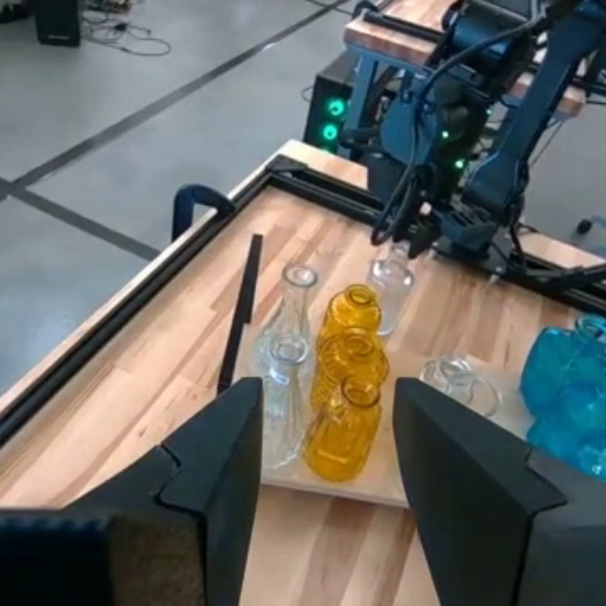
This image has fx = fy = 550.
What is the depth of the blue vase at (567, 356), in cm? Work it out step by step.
Physical size ≈ 7.1 cm
Edges: (553, 326), (580, 384)
Apparent size = √((580 - 553)² + (384 - 326)²) = 64 px
Distance = focal length · physical size / apparent size = 550 · 7.1 / 64 = 61.0 cm
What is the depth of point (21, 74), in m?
2.930
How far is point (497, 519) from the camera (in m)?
0.066
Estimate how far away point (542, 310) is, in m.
0.862
